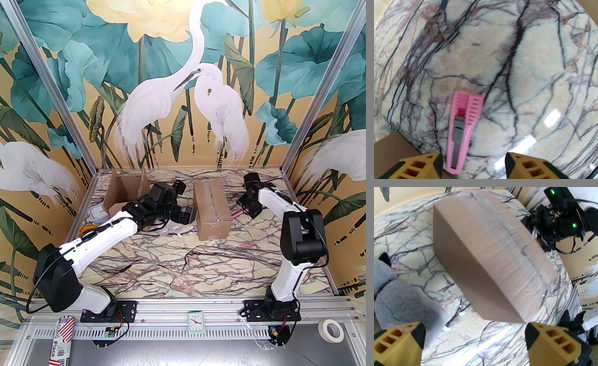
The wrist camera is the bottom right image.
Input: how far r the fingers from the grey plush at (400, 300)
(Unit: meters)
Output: Estimated at 0.112 m.
